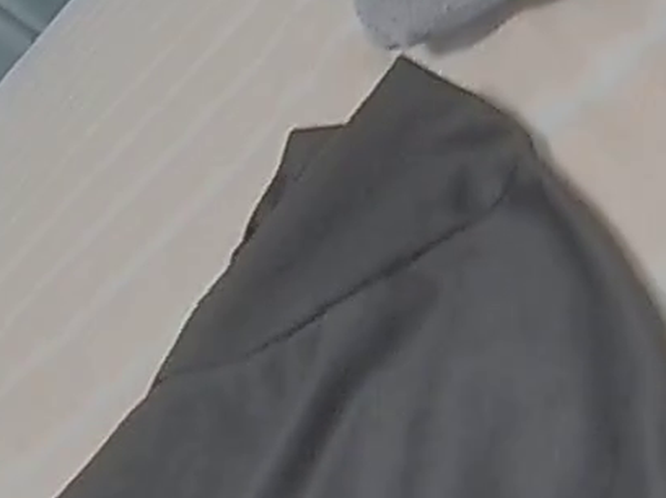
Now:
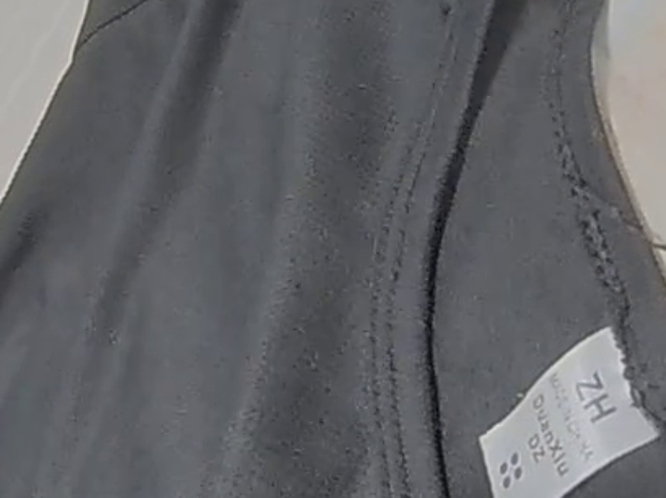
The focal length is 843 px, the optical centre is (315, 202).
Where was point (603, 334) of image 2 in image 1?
out of view
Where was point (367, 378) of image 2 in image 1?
out of view
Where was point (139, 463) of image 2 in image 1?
out of view
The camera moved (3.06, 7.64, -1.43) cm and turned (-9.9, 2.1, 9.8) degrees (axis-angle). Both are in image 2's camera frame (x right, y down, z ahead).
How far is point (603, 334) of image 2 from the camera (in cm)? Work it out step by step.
Same point in image 1: out of view, so can't triangulate
Estimated depth ~ 13.2 cm
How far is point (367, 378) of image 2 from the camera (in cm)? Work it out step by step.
Same point in image 1: out of view, so can't triangulate
Estimated depth ~ 16.1 cm
